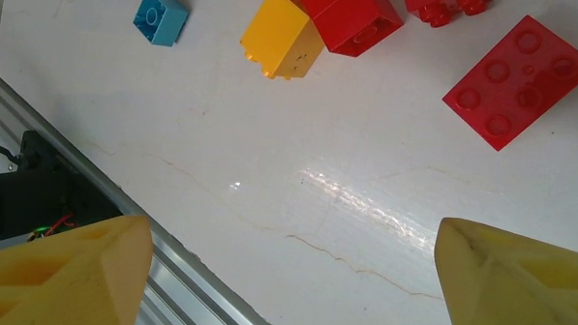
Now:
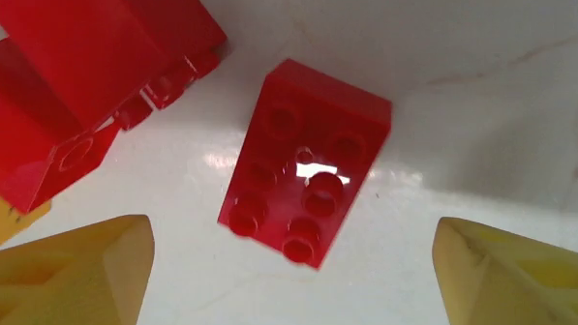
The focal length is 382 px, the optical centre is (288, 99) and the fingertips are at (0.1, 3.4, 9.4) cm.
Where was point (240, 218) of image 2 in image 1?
[460, 101]
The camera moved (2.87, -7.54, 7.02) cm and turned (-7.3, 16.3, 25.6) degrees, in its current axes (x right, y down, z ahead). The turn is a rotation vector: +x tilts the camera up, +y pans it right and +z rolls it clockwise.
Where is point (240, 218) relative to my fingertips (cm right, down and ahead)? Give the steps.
Match in image 1: (460, 101)
Lens distortion: small
With the camera's turn undone = (460, 101) rotated by (7.3, -16.3, -25.6) degrees = (321, 8)
Parallax in y = 8 - 218 = -210 px
Pixels from centre = 8 - 99 = -91 px
Depth = (focal length * move down - pixels from centre * move ahead) / parallax = (382 * (-7.54) - (-91) * 7.02) / (-210) = (-2880.28 - (-638.82)) / (-210) = -2241.46 / (-210) = 10.7 cm
Right of the camera = (x - centre x) * depth / focal length = (240 - 288) * 10.7 / 382 = -1.3 cm
Down from the camera = (y - centre y) * depth / focal length = (218 - 99) * 10.7 / 382 = 3.3 cm
Offset = (right, down, depth) - fingertips = (-1.3, 3.3, 10.7) - (0.1, 3.4, 9.4) = (-1.4, -0.1, 1.3) cm
Is that point where the fingertips would close? maybe
